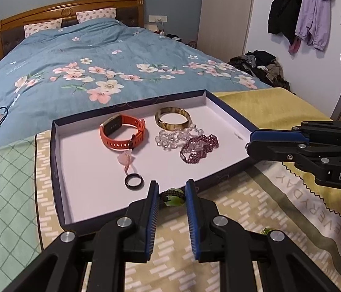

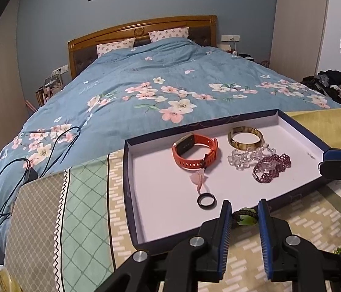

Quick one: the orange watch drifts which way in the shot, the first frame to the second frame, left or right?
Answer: right
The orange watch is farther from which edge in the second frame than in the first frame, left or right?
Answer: left
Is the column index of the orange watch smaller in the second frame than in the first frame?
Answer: no
